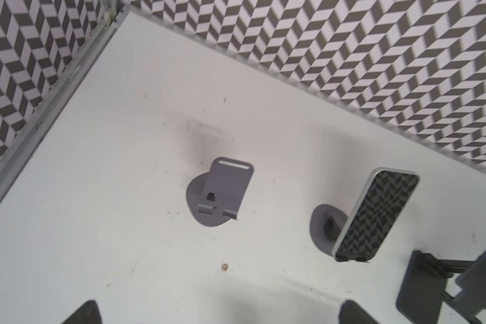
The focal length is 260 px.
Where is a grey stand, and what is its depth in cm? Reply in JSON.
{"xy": [329, 219], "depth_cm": 45.9}
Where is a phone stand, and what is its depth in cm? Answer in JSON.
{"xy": [215, 191], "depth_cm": 38.9}
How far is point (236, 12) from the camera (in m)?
0.51
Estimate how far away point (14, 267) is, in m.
0.35
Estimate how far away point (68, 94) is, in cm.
47.1
